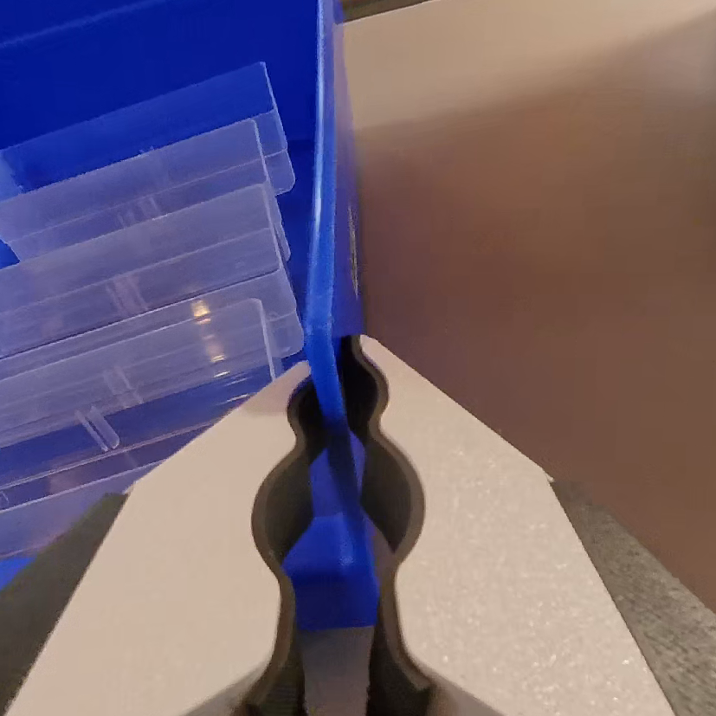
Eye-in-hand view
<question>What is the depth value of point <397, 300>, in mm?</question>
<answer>~273 mm</answer>
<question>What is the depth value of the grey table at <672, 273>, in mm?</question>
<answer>~251 mm</answer>
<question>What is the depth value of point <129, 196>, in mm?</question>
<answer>~318 mm</answer>
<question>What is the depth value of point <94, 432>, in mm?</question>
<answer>~237 mm</answer>
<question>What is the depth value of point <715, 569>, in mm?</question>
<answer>~173 mm</answer>
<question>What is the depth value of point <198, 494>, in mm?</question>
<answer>~92 mm</answer>
